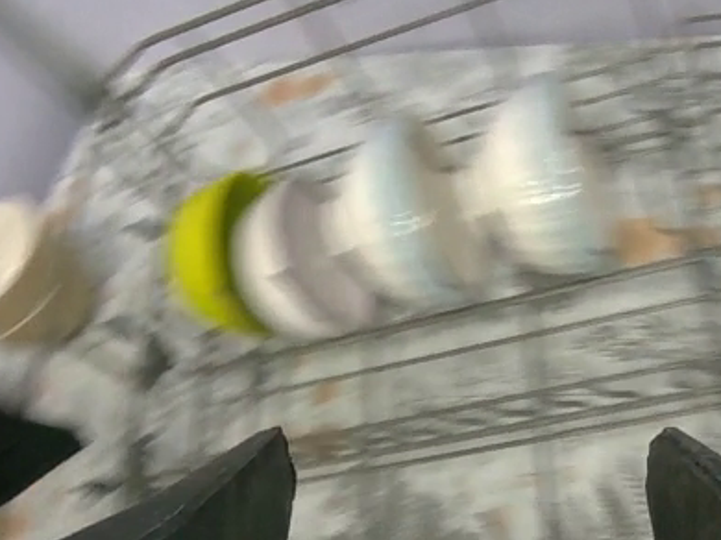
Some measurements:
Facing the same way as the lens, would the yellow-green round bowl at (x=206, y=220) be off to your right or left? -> left
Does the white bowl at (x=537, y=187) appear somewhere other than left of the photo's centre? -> yes
